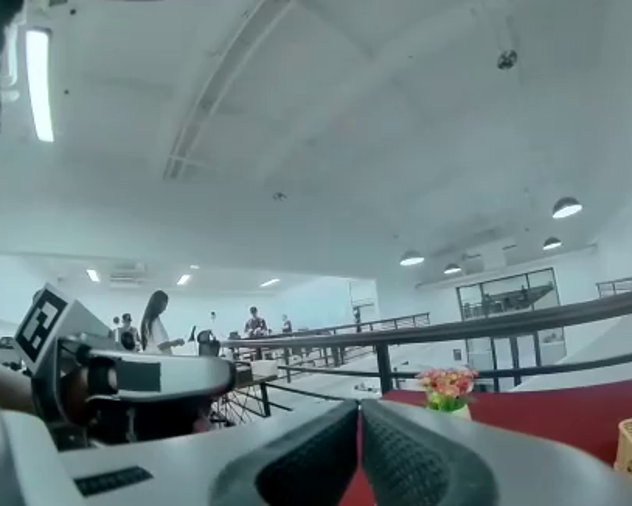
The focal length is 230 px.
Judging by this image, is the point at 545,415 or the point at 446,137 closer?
the point at 545,415

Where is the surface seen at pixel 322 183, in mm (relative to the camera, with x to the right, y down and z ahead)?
(101, -1331, 4481)

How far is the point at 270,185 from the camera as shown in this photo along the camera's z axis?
4409 mm

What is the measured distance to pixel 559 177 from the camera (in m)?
3.385

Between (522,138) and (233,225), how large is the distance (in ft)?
17.034

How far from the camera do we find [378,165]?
13.135 ft

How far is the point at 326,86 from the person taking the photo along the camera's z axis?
2.524 meters

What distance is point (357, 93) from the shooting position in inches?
103.14

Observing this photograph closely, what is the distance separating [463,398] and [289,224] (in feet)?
14.394

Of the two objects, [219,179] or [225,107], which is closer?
[225,107]

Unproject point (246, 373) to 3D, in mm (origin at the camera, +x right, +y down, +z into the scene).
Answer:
(-569, 913, 1660)

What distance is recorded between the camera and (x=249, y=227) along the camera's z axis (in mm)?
4220

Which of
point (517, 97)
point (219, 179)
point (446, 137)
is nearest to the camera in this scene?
point (517, 97)

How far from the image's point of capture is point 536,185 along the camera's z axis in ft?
12.482

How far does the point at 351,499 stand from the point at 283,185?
454.9 cm

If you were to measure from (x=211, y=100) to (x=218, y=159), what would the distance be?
128.7 cm

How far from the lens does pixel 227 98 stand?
2556 mm

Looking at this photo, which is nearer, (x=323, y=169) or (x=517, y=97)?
(x=517, y=97)

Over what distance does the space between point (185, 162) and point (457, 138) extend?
4.162 meters

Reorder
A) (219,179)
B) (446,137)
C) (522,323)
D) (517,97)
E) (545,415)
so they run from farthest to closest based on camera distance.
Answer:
(219,179), (446,137), (517,97), (522,323), (545,415)

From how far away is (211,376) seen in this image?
142 millimetres

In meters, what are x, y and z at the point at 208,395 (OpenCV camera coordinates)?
(-0.075, 0.091, 0.135)

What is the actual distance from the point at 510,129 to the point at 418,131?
1566mm
